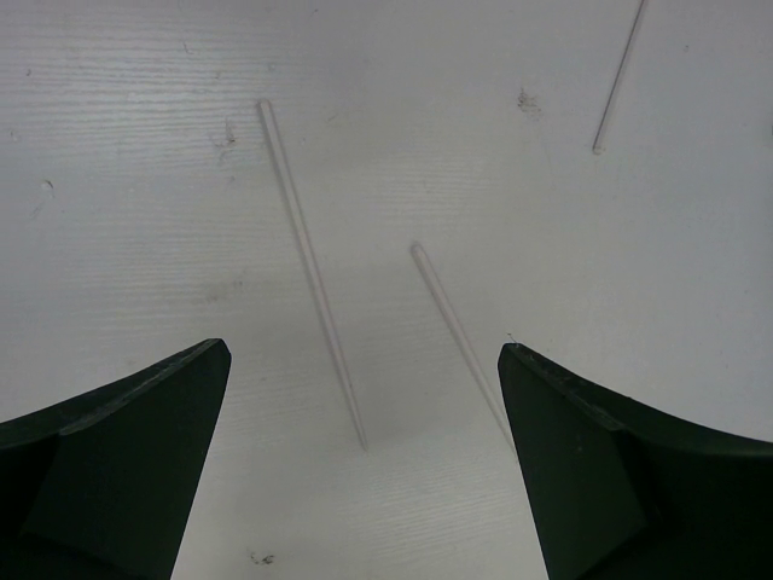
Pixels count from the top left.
If a pointer moved straight across the picture from right to left, would it pass the short stick at pixel (457, 332) before the long stick at pixel (312, 272)?
Answer: yes
Keeping the long stick at pixel (312, 272) visible while masking the short stick at pixel (457, 332), from which side of the image should a card slide in: left or right?
Answer: right
